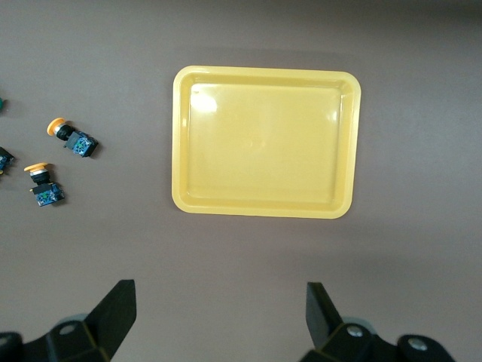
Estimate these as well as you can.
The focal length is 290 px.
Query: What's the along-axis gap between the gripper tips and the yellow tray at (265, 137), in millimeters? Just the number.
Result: 405
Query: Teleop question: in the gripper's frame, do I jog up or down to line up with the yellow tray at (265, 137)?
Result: up
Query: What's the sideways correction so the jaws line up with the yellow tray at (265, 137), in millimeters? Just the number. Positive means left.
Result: -58
